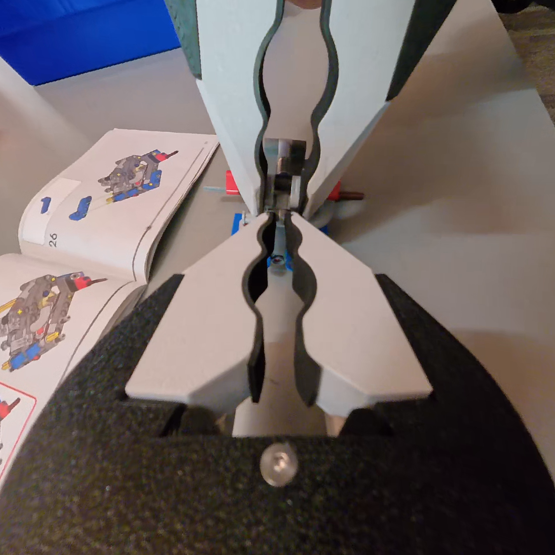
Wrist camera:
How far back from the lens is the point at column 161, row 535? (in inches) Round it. 2in
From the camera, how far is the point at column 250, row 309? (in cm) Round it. 9cm
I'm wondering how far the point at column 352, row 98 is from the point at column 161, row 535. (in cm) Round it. 12cm
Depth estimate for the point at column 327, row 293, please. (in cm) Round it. 9cm
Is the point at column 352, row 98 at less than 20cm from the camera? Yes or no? yes
